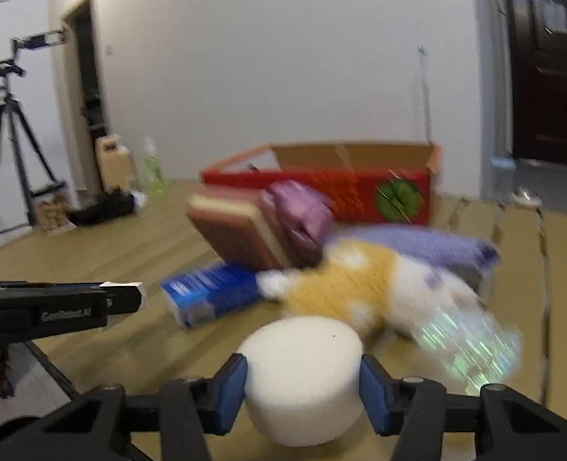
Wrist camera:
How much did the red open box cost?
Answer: The photo doesn't show what the red box cost, so I can't tell.
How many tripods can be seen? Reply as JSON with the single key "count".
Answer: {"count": 1}
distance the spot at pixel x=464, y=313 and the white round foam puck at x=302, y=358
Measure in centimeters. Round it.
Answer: ~12 cm
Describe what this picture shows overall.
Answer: A black gripper reaches in from the bottom of the view, with a rounded white object between its fingers. Beyond it, a blue box, a yellow and white plush-looking item, purple items, a brownish block and a shiny clear wrapper sit on a tan surface. A red open box stands behind them, with a pale wall and a tripod in the background.
